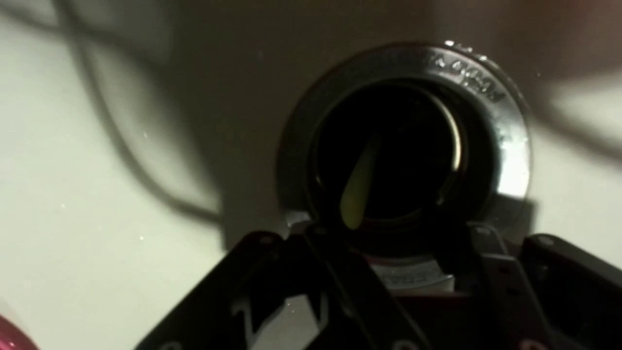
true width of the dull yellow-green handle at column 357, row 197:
1.1 centimeters.
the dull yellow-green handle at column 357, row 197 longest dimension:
4.2 centimeters.
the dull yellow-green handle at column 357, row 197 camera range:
16.8 centimeters.
